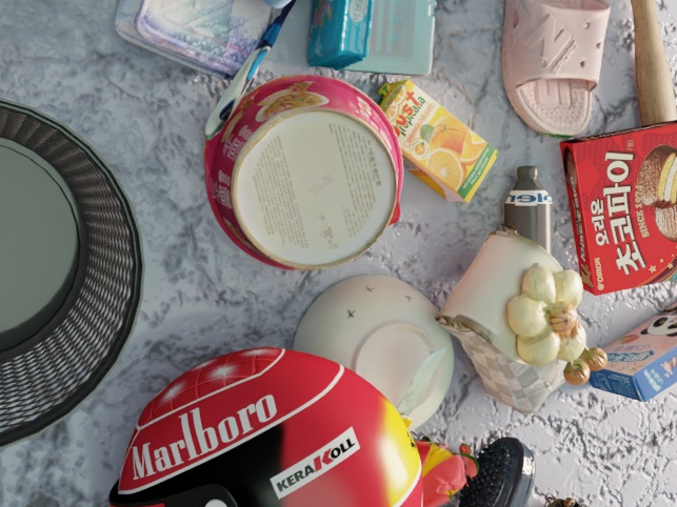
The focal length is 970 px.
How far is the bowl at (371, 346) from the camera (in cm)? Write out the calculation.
Endpoints: (314, 298), (449, 388)
Real span ≈ 14.6 cm
Span in the image = √((449 − 314)² + (388 − 298)²) = 162 px
Depth = focal length × real span / span in the image = 970 × 14.6 / 162 = 87.4 cm
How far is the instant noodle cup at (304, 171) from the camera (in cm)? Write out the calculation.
Endpoints: (204, 171), (403, 171)
Real span ≈ 16.9 cm
Span in the image = 403 − 204 = 199 px
Depth = focal length × real span / span in the image = 970 × 16.9 / 199 = 82.4 cm
